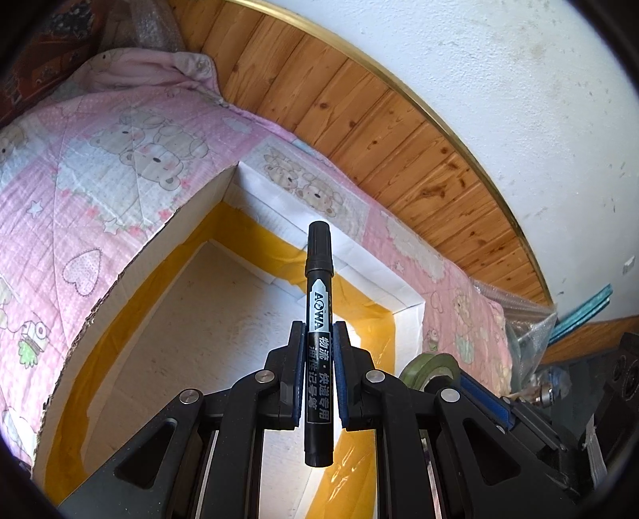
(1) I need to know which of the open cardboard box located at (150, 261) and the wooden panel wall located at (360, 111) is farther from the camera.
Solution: The wooden panel wall.
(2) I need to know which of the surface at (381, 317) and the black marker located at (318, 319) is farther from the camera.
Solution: The surface at (381, 317).
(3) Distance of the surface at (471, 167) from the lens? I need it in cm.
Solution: 41.5 centimeters.
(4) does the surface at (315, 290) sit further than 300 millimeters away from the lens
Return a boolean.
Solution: False
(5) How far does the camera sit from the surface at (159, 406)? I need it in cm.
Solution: 15.8 centimeters.
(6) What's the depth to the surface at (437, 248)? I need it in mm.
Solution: 608 millimeters.
